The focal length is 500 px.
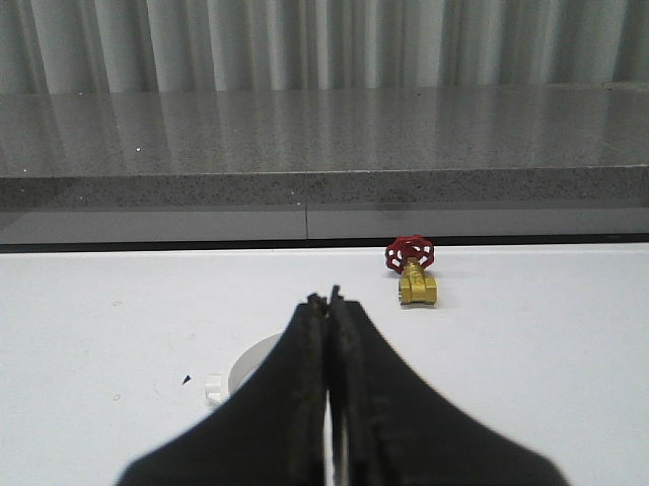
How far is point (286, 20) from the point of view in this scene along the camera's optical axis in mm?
1037

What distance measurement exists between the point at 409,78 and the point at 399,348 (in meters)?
0.801

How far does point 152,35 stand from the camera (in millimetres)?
1063

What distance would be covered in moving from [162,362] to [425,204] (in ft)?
1.094

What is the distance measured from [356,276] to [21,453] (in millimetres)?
324

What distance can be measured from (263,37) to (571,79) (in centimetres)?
67.3

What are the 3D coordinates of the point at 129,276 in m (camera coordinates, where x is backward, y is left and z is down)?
(-0.549, 0.216, 0.062)

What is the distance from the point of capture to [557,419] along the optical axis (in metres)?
0.347

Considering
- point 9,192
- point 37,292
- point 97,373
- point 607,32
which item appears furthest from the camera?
point 607,32

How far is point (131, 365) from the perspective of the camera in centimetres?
41.3

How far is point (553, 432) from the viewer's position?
1.103 feet

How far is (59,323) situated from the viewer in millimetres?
471

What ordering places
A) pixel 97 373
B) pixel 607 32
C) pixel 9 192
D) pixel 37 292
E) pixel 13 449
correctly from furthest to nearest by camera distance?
pixel 607 32
pixel 9 192
pixel 37 292
pixel 97 373
pixel 13 449

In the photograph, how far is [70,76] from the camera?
43.91 inches

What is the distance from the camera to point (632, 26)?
103.8cm

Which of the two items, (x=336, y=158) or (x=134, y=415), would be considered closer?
(x=134, y=415)

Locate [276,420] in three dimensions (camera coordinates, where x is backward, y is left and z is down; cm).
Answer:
(-7.0, 0.7, 2.8)

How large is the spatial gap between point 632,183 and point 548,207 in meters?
0.091

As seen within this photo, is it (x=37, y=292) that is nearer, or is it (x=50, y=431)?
(x=50, y=431)

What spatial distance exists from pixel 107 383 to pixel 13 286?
8.89 inches

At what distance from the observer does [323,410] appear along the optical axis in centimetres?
8.3

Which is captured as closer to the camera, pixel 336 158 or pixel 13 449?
pixel 13 449

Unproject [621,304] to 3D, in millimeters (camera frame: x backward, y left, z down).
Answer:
(-475, -280, 79)
